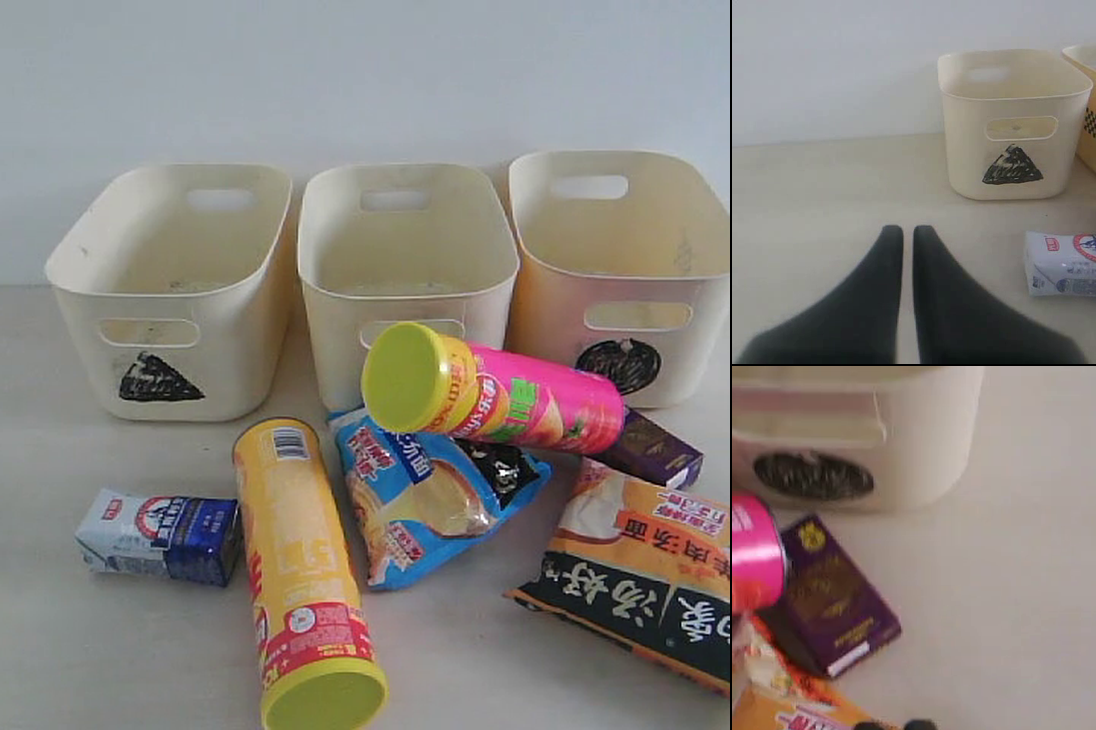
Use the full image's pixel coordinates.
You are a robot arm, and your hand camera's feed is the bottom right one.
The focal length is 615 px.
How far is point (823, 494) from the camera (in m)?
0.36
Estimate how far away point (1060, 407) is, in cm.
41.2
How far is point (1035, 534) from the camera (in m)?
0.38
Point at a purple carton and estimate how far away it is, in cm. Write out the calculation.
Position in the image: (832, 597)
Edges: (785, 621), (859, 571)
Size in pixels = sqrt((859 - 785)^2 + (621 - 571)^2) = 89 px
Real size: about 5.0 cm
Depth = focal length * real size / size in pixels = 615 * 5.0 / 89 = 34.6 cm
